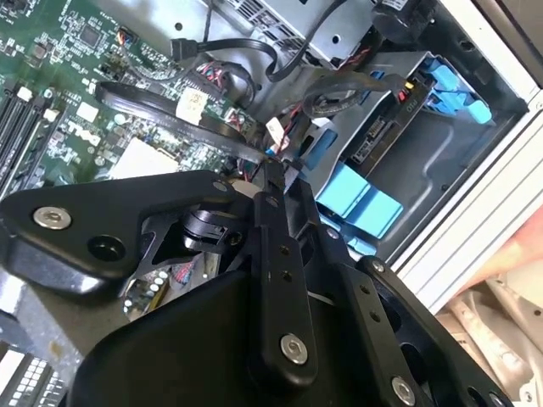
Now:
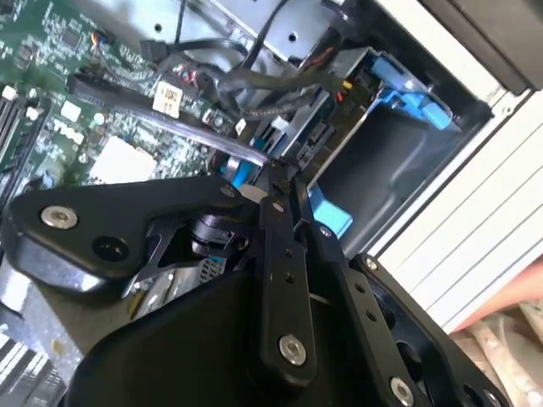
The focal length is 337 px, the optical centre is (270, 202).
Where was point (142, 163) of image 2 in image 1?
[162, 164]
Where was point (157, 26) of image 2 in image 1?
[177, 25]
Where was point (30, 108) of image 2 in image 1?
[47, 111]
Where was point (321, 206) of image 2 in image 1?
[376, 196]
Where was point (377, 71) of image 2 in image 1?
[434, 73]
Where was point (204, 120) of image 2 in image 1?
[227, 119]
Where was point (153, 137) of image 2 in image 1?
[174, 137]
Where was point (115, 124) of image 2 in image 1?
[135, 124]
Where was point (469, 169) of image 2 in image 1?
hidden
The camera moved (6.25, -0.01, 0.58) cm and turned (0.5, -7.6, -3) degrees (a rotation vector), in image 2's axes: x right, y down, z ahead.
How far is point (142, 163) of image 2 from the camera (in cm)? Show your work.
Same point in image 1: (162, 164)
Lens distortion: small
Without the rotation = (162, 164) rotated by (-0.5, 7.6, 3) degrees = (212, 164)
Disparity in x = 212 - 142 = 70 px
Pixels from centre = 212 - 270 = -58 px
Depth = (focal length * move right - pixels from centre * move ahead) / disparity = (337 * 6.25 - (-58) * 0.58) / 70 = (2106.25 - (-33.64)) / 70 = 2139.89 / 70 = 30.6 cm
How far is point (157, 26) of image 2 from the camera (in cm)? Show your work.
Same point in image 1: (177, 25)
Lens distortion: small
Without the rotation = (177, 25) rotated by (-0.5, 7.6, 3) degrees = (233, 30)
Disparity in x = 233 - 157 = 76 px
Pixels from centre = 233 - 270 = -37 px
Depth = (focal length * move right - pixels from centre * move ahead) / disparity = (337 * 6.25 - (-37) * 0.58) / 76 = (2106.25 - (-21.46)) / 76 = 2127.71 / 76 = 28.0 cm
